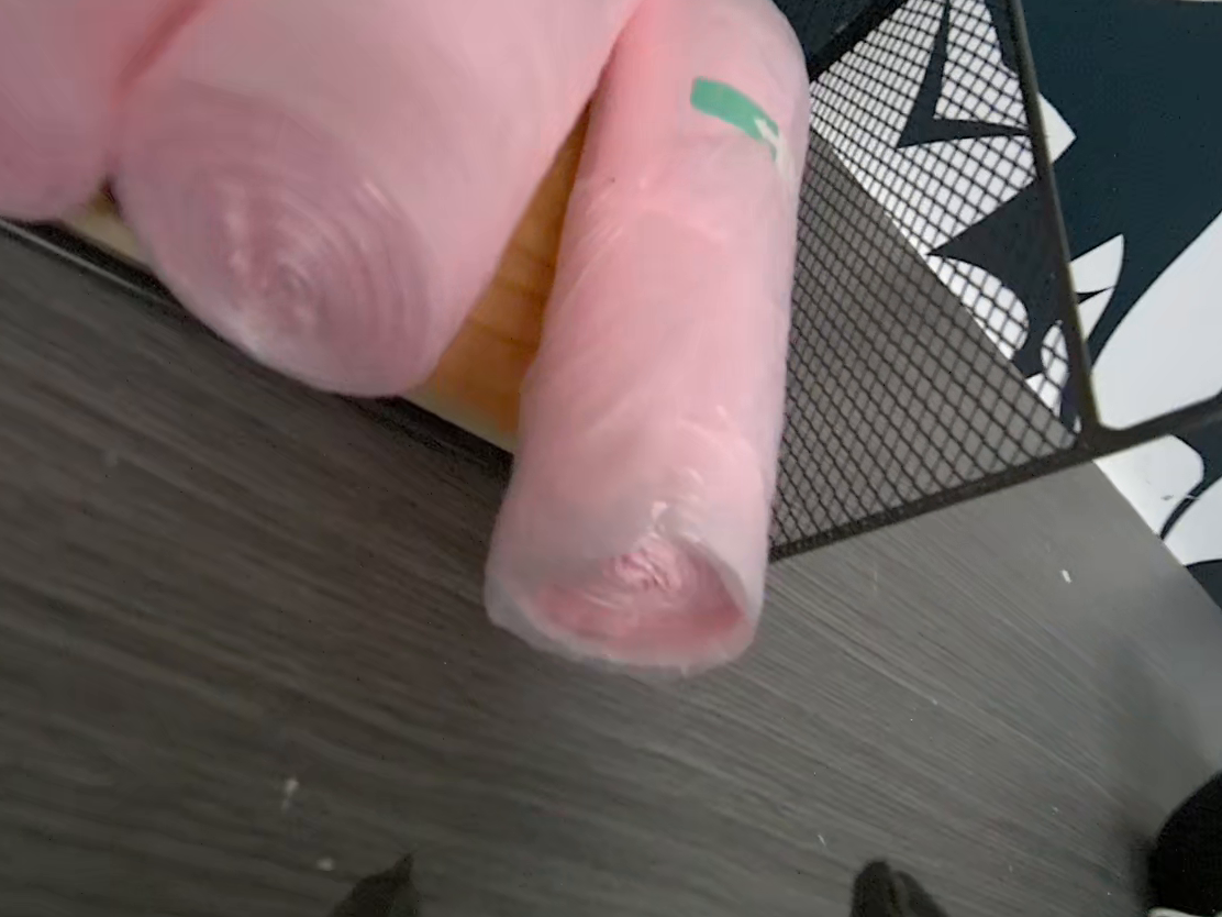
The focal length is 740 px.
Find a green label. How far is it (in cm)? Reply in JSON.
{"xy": [715, 98], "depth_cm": 14.2}
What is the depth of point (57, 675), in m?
0.099
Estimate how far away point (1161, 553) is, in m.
0.504
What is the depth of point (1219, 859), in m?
0.303
